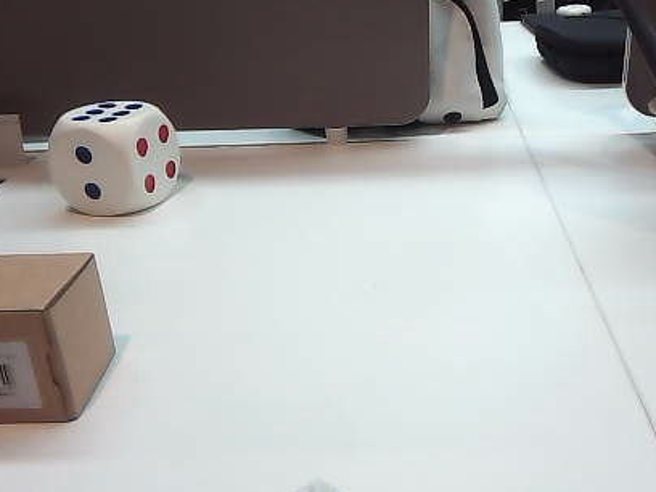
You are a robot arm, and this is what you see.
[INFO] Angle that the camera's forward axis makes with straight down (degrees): 64
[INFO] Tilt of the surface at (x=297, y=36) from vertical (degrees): 2
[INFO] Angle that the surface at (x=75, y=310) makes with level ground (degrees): 88
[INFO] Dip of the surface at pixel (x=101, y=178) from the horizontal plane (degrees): 89
